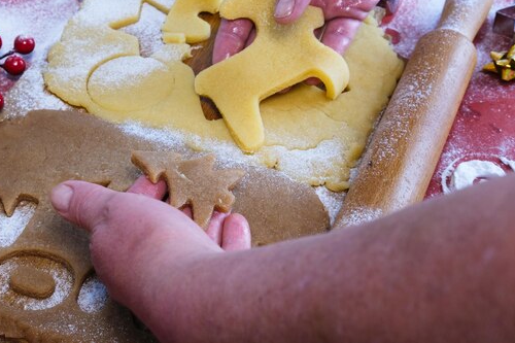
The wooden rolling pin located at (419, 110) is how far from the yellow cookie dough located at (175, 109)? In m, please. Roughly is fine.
0.19
